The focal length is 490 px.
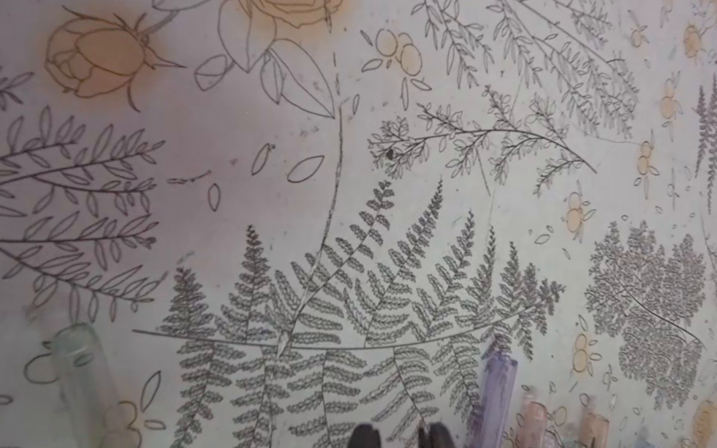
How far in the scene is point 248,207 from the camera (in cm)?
13.6

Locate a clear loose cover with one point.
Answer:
(106, 430)

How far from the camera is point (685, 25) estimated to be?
9.71 inches

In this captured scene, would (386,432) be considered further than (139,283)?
Yes

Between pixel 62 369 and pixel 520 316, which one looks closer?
pixel 62 369

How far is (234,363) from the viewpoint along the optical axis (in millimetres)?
139

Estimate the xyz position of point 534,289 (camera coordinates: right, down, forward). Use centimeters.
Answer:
(7.3, 2.5, 19.9)

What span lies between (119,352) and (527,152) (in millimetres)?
149

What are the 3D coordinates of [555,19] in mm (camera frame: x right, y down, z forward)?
(83, -80, 191)

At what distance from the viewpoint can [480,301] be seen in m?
0.184

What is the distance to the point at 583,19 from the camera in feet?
0.659

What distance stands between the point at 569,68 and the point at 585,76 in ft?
0.039

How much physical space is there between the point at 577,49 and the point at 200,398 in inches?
7.39

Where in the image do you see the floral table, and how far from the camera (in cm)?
(406, 14), 15.4 cm

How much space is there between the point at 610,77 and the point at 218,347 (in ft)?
0.646

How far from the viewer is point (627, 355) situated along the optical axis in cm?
24.0

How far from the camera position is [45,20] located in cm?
10.9

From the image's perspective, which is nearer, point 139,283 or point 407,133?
point 139,283

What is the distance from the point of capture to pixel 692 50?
9.93 inches
